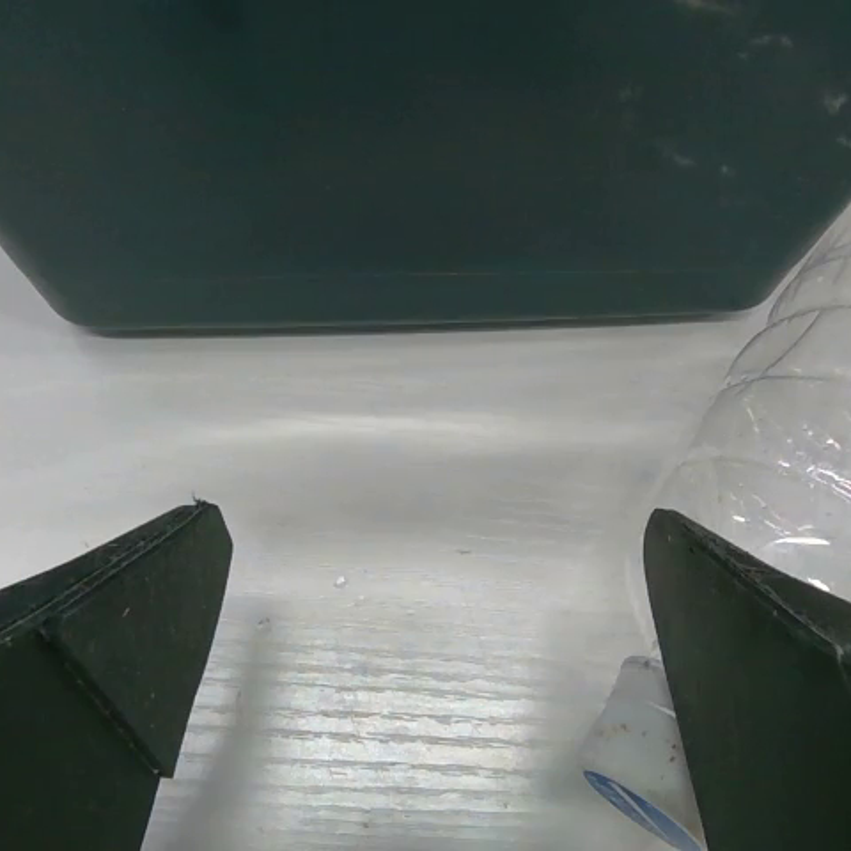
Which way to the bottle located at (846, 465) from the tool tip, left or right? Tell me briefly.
The bottle located at (846, 465) is positioned to the gripper's right.

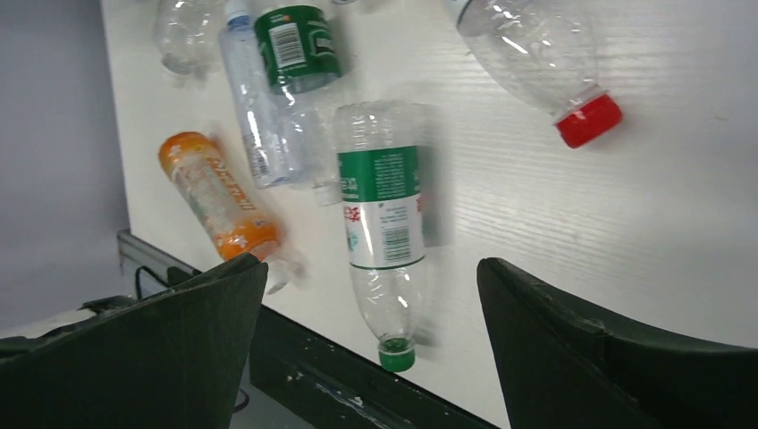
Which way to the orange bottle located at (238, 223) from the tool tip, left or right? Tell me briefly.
The orange bottle located at (238, 223) is positioned to the gripper's left.

